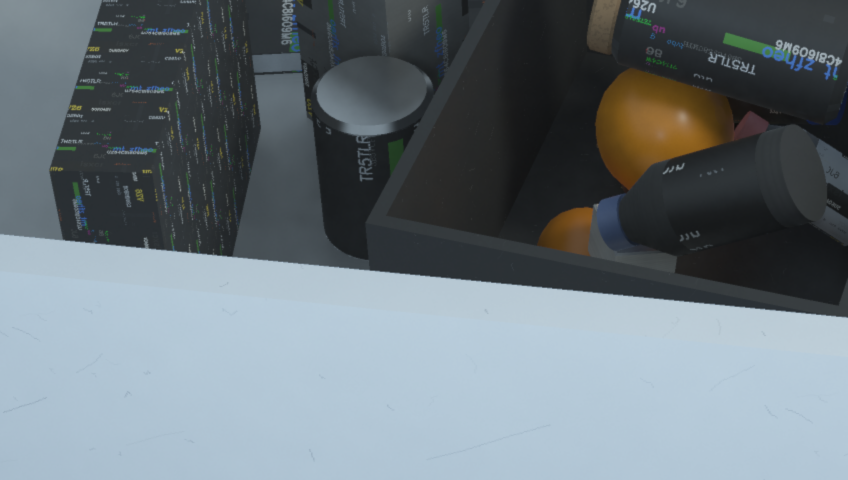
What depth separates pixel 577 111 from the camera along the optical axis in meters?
1.672

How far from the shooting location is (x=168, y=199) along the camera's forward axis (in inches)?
54.90

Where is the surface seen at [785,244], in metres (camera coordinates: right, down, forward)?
(0.221, 0.003, 1.569)

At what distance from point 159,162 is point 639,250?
276 millimetres

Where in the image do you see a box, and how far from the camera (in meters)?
(160,128), 1.376 meters

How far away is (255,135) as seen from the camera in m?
1.660

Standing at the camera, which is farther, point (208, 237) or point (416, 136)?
point (208, 237)

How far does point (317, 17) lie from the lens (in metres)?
1.609

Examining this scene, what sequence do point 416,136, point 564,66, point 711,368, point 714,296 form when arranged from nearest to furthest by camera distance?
point 711,368 < point 714,296 < point 416,136 < point 564,66

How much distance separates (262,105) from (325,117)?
0.621ft

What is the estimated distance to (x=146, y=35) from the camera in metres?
1.437

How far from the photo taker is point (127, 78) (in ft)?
4.625

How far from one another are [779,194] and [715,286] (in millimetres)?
78

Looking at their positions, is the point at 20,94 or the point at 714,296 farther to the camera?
the point at 20,94

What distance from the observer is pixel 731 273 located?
155.2cm

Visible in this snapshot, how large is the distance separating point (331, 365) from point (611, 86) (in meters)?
0.577

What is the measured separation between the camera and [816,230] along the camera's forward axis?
157.7cm

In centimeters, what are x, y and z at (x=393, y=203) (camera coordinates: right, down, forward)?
(-1.6, -1.9, 136.6)
